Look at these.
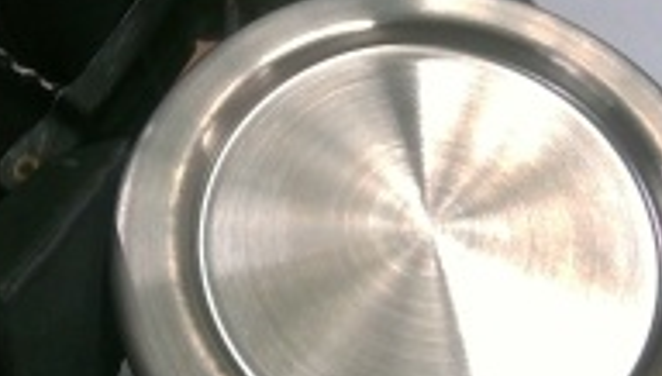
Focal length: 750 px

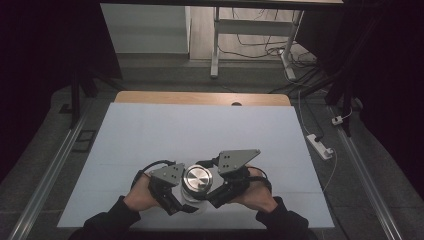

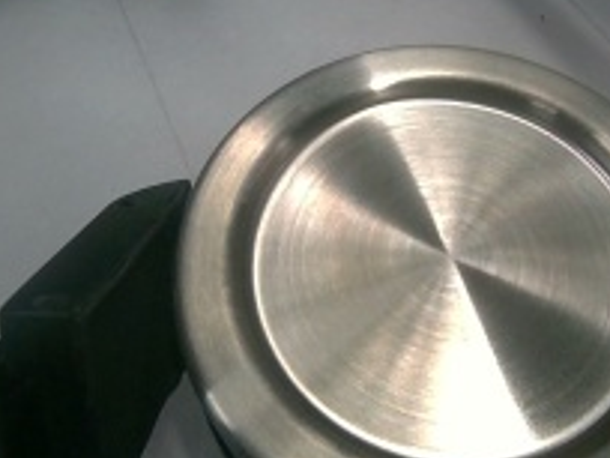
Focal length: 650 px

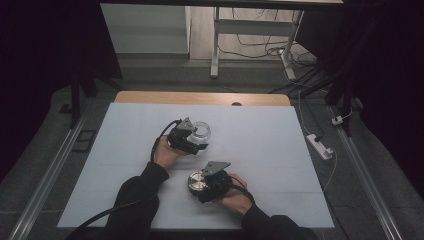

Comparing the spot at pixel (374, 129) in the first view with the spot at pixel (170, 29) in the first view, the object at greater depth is the spot at pixel (170, 29) in the first view.
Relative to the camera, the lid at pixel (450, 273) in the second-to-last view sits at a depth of 7.7 cm.
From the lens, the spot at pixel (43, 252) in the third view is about 12.2 cm away.
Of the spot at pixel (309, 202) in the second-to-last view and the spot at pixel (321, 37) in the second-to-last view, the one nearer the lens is the spot at pixel (309, 202) in the second-to-last view.
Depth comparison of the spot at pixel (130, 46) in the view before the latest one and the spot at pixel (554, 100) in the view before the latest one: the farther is the spot at pixel (130, 46) in the view before the latest one.
